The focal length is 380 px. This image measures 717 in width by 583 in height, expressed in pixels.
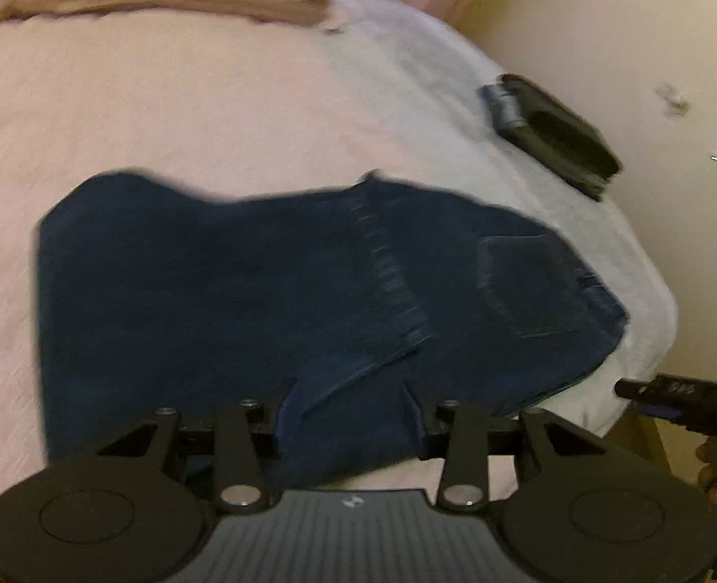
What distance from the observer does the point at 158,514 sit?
0.051m

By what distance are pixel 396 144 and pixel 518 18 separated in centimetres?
178.6

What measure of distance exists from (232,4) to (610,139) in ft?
5.099

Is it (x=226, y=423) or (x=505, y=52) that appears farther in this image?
(x=505, y=52)

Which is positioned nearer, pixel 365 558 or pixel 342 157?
pixel 365 558

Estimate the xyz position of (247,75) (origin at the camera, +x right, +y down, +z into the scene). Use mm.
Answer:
(-141, -278, 420)

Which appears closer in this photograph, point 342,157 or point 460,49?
point 342,157

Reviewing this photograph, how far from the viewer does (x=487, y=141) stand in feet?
1.883

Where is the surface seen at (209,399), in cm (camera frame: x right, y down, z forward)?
(-7.7, 5.5, 18.0)

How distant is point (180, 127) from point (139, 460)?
1.126ft

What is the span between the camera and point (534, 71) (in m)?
1.528

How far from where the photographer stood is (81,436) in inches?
5.46

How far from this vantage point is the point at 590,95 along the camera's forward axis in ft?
4.357

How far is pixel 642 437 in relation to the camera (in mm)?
1314

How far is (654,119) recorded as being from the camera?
1.104 m

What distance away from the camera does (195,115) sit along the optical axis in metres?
0.337

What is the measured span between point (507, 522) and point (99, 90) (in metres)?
0.478

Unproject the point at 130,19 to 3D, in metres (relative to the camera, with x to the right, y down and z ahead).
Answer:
(-0.363, -0.439, 0.411)

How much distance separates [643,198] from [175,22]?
5.489 ft

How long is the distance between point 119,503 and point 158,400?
13.1cm

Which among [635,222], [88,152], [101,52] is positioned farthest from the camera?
[635,222]

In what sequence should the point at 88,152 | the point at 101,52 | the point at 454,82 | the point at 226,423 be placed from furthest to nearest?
the point at 454,82 → the point at 101,52 → the point at 88,152 → the point at 226,423

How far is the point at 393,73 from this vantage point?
59.0 centimetres
